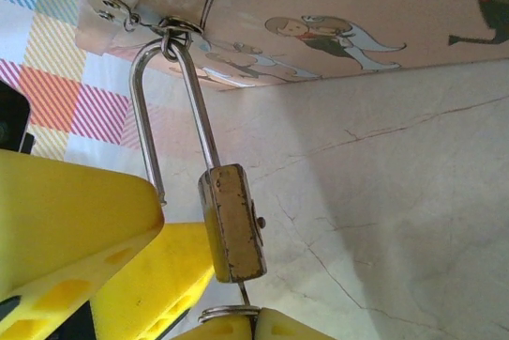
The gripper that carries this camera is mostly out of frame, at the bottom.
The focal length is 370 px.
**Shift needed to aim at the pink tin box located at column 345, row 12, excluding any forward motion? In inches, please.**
0.8 right and 2.8 up

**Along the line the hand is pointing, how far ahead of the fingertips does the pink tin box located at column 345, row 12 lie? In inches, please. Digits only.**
0.9

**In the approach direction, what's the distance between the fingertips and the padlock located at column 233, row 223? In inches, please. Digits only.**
0.4

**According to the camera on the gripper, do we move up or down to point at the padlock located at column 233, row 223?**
up

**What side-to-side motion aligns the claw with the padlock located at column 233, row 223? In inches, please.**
0.2 left

